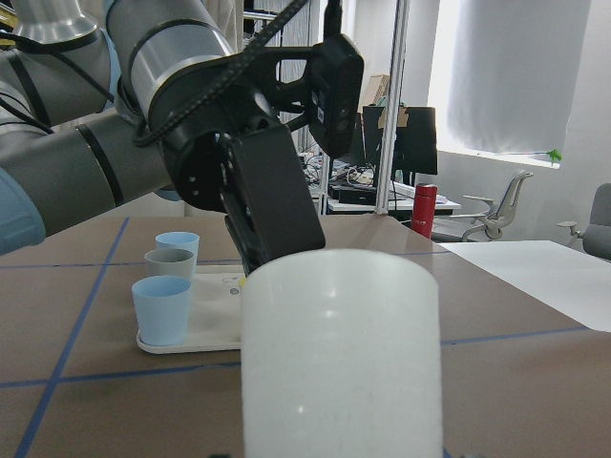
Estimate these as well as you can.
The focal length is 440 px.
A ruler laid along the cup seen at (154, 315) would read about 10 centimetres.
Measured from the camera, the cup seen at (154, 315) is 56 centimetres away.
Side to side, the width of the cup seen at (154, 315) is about 7 centimetres.
